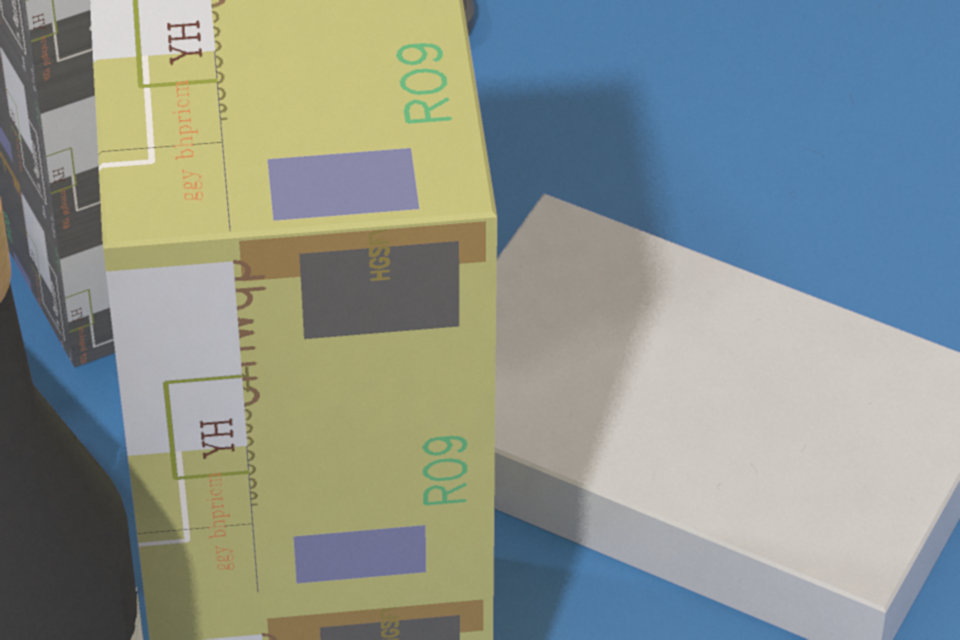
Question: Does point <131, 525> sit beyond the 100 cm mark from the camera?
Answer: no

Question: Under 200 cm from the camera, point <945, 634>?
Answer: yes

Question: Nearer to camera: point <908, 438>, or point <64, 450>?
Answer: point <64, 450>

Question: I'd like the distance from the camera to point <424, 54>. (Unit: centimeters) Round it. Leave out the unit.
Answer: 66

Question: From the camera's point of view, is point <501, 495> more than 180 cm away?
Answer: no

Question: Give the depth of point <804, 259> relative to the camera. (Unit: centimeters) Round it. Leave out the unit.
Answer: 89

